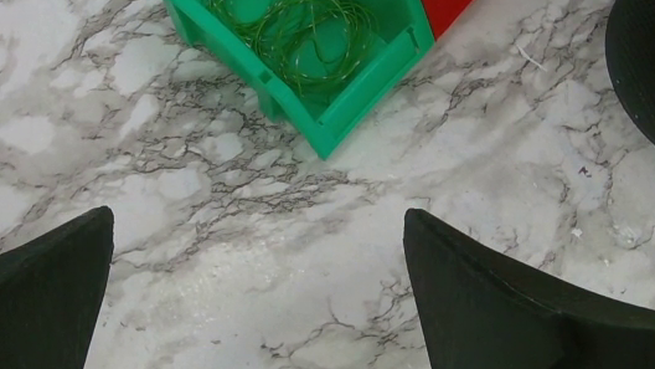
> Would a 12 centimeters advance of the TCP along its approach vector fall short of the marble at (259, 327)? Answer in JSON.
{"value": false}
